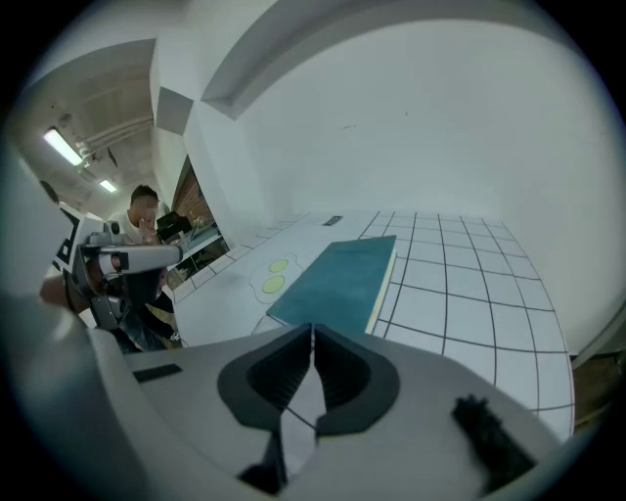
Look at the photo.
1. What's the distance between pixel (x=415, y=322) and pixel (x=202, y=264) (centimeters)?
279.3 centimetres.
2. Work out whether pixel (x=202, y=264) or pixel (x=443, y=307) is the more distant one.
Pixel (x=202, y=264).
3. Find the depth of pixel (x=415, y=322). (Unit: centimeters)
15.5 centimetres.
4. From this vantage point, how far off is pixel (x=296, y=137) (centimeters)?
48.1 centimetres.
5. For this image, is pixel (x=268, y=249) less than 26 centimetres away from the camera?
No.
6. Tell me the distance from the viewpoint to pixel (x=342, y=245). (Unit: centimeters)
32.0 centimetres.
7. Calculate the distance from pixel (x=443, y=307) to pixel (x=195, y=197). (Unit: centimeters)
228.0 centimetres.
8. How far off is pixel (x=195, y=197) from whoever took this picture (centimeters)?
150.6 centimetres.
